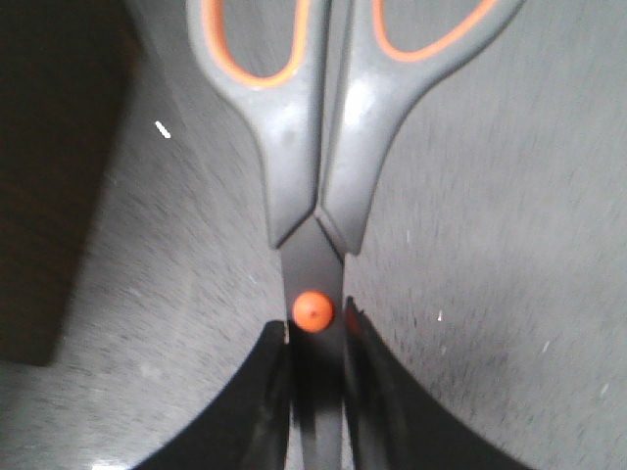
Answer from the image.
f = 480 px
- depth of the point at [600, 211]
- I'd say 0.381 metres.
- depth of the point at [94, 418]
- I'd say 0.312 metres.
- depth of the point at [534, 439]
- I'd say 0.323 metres.
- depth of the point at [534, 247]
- I'd say 0.368 metres.
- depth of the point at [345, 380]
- I'd say 0.105 metres.
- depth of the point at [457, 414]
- I'd say 0.326 metres.
